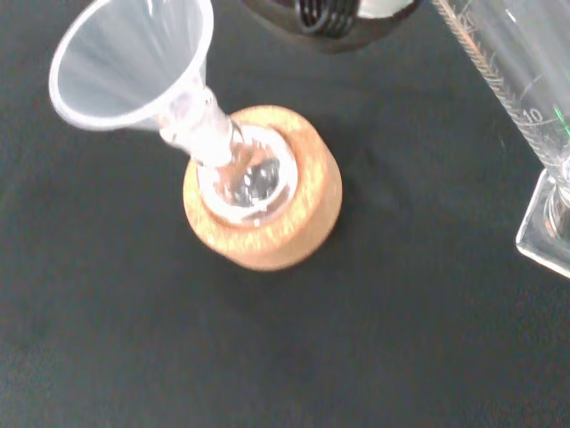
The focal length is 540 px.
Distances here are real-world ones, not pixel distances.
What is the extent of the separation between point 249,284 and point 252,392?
54mm

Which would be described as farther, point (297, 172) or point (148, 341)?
point (148, 341)

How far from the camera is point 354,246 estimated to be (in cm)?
27.3

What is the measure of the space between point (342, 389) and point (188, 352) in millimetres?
85

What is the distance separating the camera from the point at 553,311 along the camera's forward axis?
9.15 inches

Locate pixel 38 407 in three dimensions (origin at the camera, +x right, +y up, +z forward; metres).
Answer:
(-0.139, -0.108, 0.307)

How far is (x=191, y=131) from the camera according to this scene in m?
0.211

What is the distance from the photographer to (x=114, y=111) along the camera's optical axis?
20.3 centimetres

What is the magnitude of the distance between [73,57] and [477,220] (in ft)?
0.614

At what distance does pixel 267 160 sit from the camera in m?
0.259

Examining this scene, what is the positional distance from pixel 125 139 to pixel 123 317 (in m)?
0.117

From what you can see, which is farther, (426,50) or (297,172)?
(426,50)

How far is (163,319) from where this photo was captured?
298 millimetres

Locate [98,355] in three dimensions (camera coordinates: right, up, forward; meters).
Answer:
(-0.105, -0.078, 0.305)

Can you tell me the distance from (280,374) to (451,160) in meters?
0.134

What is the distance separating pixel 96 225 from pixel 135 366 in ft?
0.307

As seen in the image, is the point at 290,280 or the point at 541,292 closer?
the point at 541,292

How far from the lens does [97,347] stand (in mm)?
307

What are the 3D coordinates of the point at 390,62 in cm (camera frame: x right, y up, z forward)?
(5.7, 8.4, 30.3)

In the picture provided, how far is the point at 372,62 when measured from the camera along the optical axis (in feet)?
1.007

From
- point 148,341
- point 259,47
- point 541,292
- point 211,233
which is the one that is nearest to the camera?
point 541,292

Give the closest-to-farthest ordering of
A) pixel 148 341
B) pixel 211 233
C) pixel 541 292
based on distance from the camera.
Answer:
pixel 541 292 < pixel 211 233 < pixel 148 341

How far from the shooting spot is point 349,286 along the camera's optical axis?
267 millimetres
